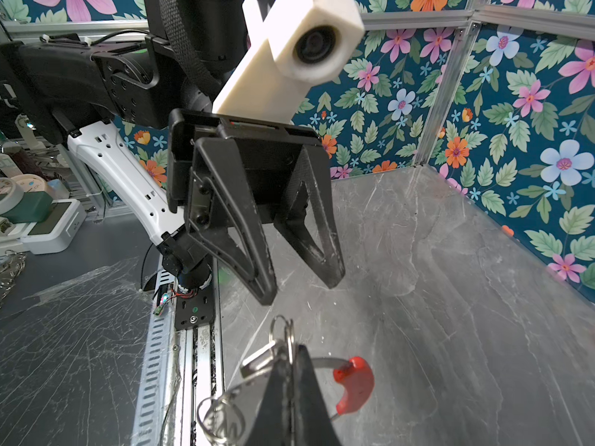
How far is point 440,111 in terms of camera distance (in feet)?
2.592

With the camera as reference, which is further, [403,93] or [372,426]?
[403,93]

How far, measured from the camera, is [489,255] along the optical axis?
1.942 feet

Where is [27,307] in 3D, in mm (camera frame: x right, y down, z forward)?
(-526, 153, 480)

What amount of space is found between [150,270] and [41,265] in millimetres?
250

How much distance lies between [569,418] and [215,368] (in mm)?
539

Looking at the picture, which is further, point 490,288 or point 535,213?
point 535,213

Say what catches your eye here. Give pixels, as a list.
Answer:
- small split ring [282,328]

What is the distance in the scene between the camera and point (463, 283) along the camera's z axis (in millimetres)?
541

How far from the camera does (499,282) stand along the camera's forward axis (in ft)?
1.785

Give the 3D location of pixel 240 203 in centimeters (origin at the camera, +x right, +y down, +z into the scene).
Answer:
(-2.7, -0.9, 11.9)

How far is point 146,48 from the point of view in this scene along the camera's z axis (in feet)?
0.668

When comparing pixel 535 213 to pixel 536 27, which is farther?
pixel 535 213

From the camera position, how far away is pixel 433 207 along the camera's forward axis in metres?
0.708

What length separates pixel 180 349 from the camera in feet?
1.432

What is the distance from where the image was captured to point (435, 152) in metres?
0.860

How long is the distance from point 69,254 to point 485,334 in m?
0.880

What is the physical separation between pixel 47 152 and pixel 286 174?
2.989 feet
